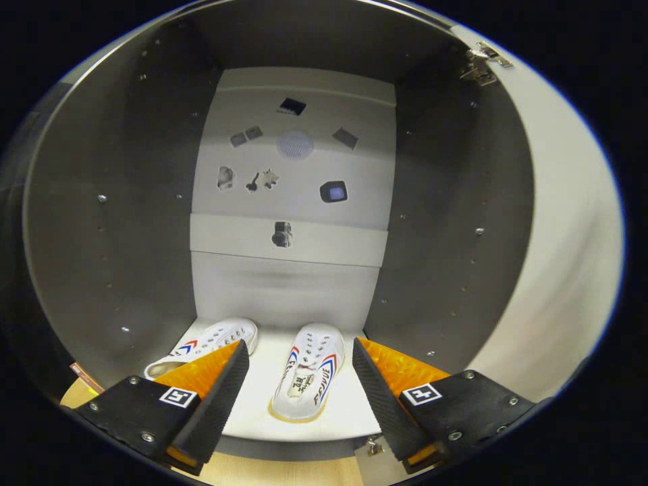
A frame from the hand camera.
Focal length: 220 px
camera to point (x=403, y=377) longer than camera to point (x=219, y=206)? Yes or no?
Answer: no
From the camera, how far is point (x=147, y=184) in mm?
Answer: 190
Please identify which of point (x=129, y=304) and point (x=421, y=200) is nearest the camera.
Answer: point (x=129, y=304)
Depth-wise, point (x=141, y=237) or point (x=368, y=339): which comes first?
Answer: point (x=141, y=237)
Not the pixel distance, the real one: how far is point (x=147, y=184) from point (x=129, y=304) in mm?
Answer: 162
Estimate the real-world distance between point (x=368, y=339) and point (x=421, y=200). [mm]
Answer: 292
